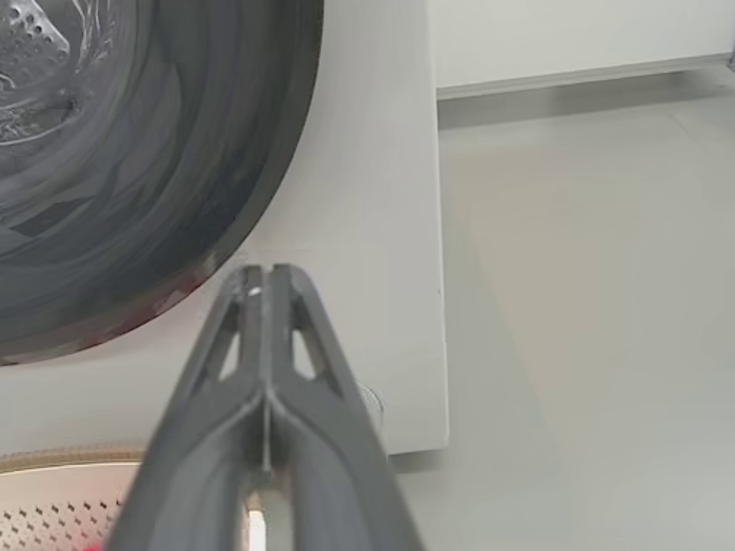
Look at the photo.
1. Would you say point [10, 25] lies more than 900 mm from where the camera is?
no
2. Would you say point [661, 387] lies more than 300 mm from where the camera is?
yes
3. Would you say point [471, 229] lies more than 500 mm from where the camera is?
yes
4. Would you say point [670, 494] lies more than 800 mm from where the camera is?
no
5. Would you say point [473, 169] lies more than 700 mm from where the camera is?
yes
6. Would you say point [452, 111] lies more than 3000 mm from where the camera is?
no
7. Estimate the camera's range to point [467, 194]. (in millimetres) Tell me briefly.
I'd say 1068 mm.
